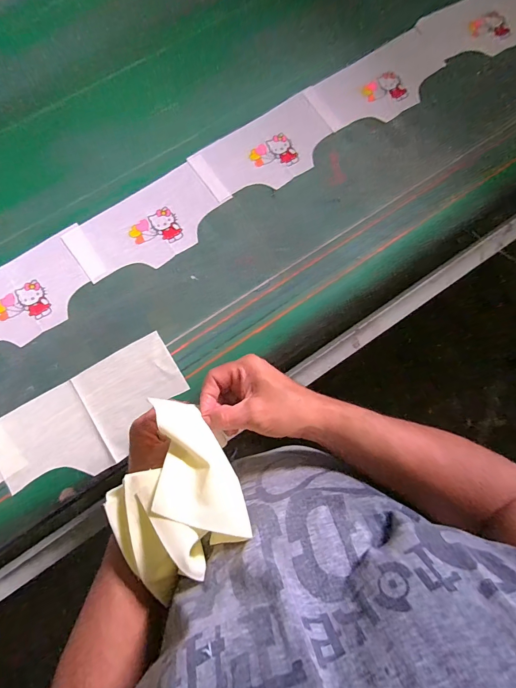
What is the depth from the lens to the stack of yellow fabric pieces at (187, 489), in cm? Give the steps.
Opposite edges: (149, 398), (247, 510)
True size across the line of sight ≈ 14.5 cm
Size in pixels = sqrt((247 - 149)^2 + (510 - 398)^2) = 149 px
Focal length ≈ 350 px
Distance = focal length * true size / size in pixels = 350 * 14.5 / 149 = 34.1 cm
